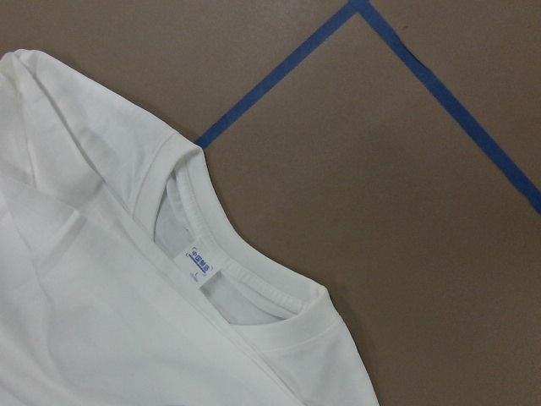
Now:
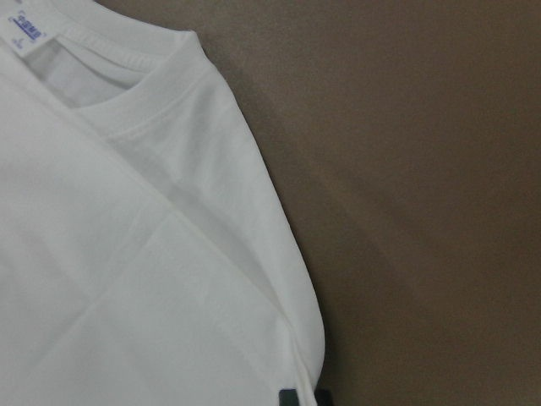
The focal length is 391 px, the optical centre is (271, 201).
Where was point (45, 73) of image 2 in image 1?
[210, 290]
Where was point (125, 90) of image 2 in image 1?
[272, 320]
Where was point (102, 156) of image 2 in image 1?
[254, 366]
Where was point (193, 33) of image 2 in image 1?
[325, 289]
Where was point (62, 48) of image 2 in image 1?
[223, 277]
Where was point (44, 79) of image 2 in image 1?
[209, 295]
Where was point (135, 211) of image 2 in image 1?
out of view
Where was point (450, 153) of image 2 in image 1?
out of view
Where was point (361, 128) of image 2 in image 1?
[449, 384]
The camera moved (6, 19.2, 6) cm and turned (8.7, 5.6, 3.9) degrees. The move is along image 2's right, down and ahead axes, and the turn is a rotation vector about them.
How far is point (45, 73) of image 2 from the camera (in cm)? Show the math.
In image 1: (210, 290)
Lens distortion: small
Corrected for the turn = (210, 290) rotated by (-8.7, -5.6, -3.9) degrees = (175, 363)
Disparity in y = 363 − 73 = 290 px
Pixels from centre = 363 − 201 = 162 px
Depth = (focal length × move down − pixels from centre × move ahead) / disparity = (391 × 19.2 − 162 × 6) / 290 = (7507.2 − 972) / 290 = 6535.2 / 290 = 22.5 cm
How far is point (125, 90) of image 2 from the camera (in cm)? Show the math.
In image 1: (272, 320)
Lens distortion: small
Corrected for the turn = (272, 320) rotated by (-8.7, -5.6, -3.9) degrees = (243, 390)
Disparity in y = 390 − 90 = 300 px
Pixels from centre = 390 − 201 = 189 px
Depth = (focal length × move down − pixels from centre × move ahead) / disparity = (391 × 19.2 − 189 × 6) / 300 = (7507.2 − 1134) / 300 = 6373.2 / 300 = 21.2 cm
